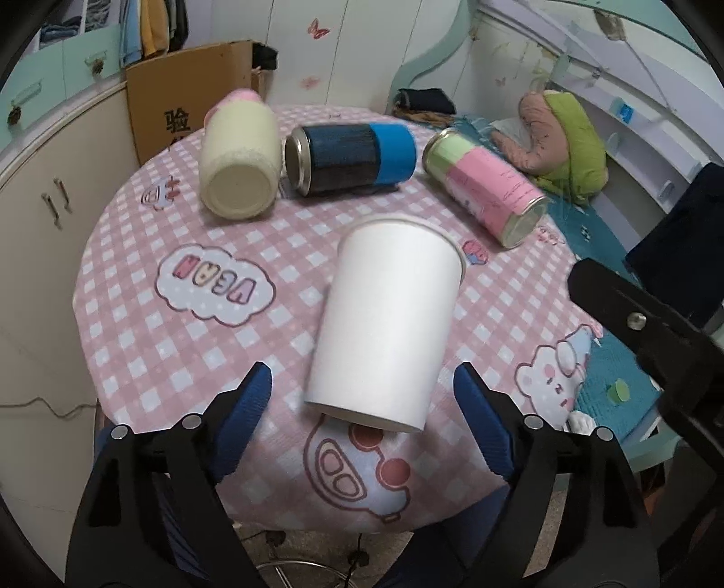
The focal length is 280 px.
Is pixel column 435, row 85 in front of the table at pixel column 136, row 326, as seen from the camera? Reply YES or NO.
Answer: NO
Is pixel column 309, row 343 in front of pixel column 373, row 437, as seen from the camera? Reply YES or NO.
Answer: NO
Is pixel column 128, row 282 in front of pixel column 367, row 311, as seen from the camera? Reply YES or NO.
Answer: NO
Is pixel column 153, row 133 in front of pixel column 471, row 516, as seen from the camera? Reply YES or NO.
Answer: NO
